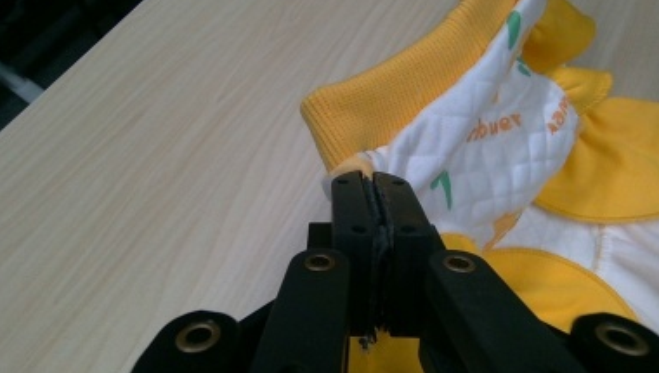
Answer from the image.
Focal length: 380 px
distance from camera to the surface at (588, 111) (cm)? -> 22.8
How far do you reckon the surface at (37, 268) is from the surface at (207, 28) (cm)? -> 23.6
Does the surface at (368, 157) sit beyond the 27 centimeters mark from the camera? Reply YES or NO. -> NO
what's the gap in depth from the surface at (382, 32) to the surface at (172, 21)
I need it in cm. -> 5.9
